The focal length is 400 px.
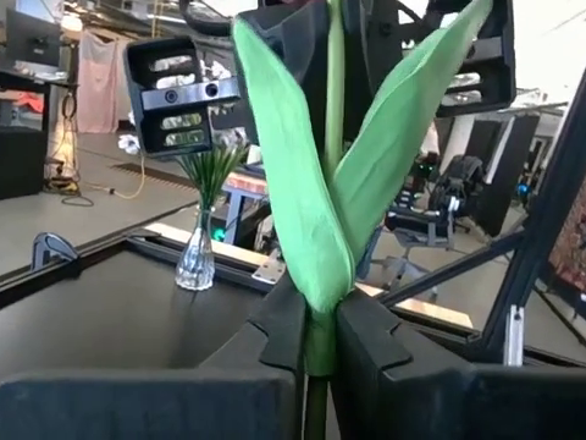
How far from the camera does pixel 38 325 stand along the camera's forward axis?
1.692 feet

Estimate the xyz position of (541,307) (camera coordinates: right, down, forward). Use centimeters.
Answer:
(212.3, 74.7, 341.9)

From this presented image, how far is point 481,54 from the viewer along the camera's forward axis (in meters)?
0.178

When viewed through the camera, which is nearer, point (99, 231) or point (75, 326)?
point (75, 326)

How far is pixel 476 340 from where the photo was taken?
70.6cm

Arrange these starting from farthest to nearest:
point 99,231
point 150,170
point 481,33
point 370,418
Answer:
point 150,170, point 99,231, point 481,33, point 370,418

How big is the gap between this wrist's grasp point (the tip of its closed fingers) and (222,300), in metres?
0.615

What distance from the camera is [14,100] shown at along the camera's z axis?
11.348 ft

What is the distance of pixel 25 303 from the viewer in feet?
1.823

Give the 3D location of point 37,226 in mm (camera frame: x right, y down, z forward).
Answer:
(-1923, 50, 2889)

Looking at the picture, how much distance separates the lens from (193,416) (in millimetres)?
34

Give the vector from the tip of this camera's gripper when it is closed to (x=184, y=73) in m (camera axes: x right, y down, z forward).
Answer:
(-0.058, -0.090, 0.078)

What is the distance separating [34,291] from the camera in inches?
23.25

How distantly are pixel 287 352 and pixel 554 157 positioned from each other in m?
0.703

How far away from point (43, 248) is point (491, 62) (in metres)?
0.762

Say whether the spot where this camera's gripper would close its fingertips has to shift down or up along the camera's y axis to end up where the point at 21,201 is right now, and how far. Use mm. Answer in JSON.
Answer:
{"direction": "up", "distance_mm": 184}

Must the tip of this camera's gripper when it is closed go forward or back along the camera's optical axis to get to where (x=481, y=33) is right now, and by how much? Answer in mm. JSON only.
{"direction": "forward", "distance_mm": 69}

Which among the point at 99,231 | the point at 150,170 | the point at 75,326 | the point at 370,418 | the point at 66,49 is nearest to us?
the point at 370,418

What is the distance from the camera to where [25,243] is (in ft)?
8.513

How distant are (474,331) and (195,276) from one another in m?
0.536

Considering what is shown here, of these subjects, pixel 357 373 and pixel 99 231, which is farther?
pixel 99 231

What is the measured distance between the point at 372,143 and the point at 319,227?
2.4 cm

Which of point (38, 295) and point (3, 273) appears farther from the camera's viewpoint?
point (3, 273)

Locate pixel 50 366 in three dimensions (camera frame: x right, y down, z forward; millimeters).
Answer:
(-285, 172, 451)

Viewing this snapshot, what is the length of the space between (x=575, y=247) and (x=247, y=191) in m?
2.869

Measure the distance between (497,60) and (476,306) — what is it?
333.9 cm

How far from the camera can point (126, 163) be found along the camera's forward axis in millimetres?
5114
